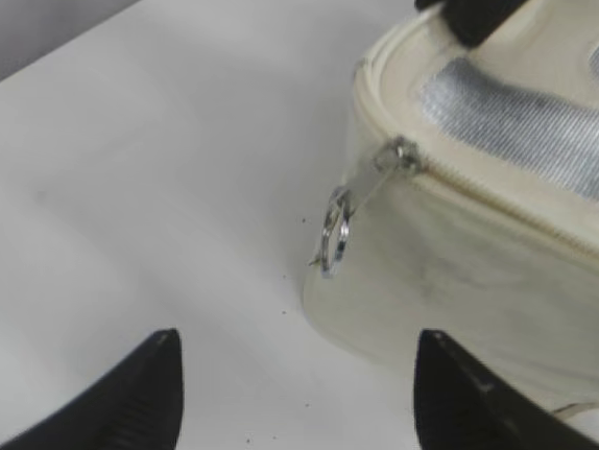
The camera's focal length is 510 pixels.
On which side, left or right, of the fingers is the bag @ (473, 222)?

Right.

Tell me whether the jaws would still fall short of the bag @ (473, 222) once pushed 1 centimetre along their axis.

Yep.

